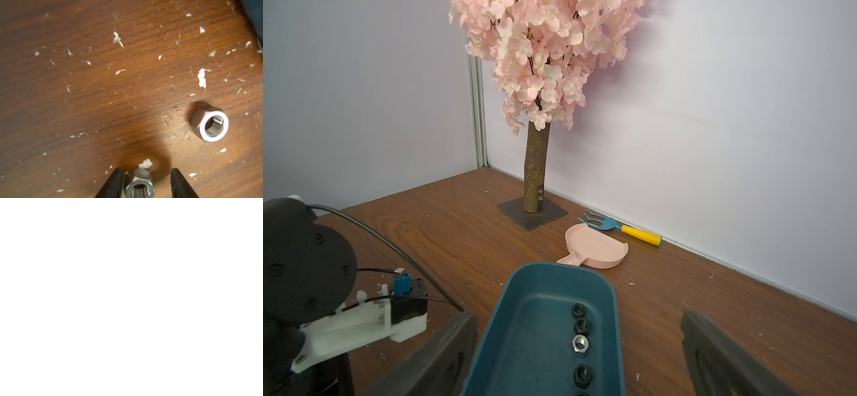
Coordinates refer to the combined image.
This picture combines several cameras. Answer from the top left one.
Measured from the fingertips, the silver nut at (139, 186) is 15 mm away.
